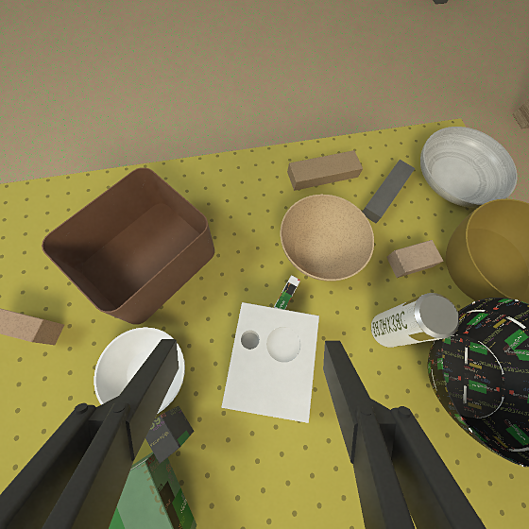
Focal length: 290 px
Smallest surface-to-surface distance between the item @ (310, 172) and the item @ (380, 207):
0.044 m
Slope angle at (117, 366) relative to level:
40 degrees
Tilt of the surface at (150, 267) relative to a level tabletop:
0 degrees
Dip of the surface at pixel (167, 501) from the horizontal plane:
90 degrees
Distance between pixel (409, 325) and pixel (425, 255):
0.176 m
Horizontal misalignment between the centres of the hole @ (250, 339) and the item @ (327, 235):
0.193 m
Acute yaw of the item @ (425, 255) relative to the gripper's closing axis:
18 degrees
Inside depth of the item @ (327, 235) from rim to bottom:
0.058 m
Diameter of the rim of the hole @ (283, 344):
0.045 m
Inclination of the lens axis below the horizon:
70 degrees
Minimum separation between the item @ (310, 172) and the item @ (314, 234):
0.058 m
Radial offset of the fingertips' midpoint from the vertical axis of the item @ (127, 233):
0.230 m
